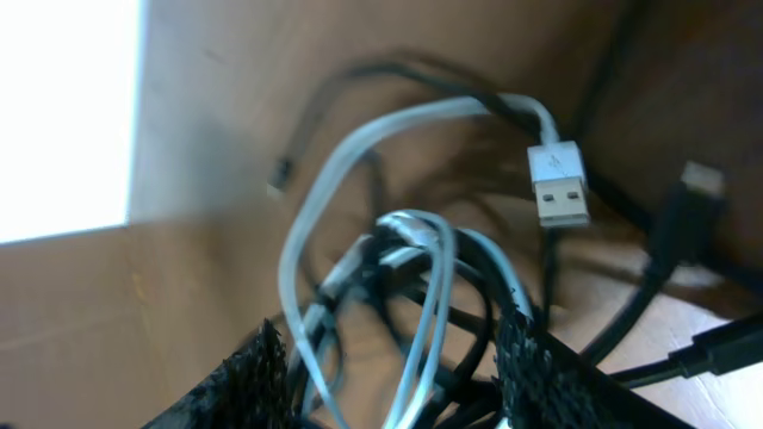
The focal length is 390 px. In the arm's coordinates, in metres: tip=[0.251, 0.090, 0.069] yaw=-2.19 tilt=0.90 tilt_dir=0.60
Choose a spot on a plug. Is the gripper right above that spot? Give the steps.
Plug: at (557, 172)
Spot straight below the gripper: (513, 296)
Gap right in the image ≈ 0.010 m
Gap up in the image ≈ 0.043 m
Image right, in the arm's axes = (cos(yaw), sin(yaw)) = (cos(-2.19), sin(-2.19)) = (-0.580, -0.814)
Image up, in the arm's axes = (-sin(yaw), cos(yaw)) = (0.814, -0.580)
Move = gap right · image right + gap up · image up = 0.010 · (-0.580, -0.814) + 0.043 · (0.814, -0.580) = (0.029, -0.033) m
New position = tip + move = (0.251, 0.090) + (0.029, -0.033) = (0.280, 0.057) m
Distance to move = √(0.029² + (-0.033)²) = 0.044 m
Lined up (within 0.02 m)? 0.044 ≥ 0.02, so no
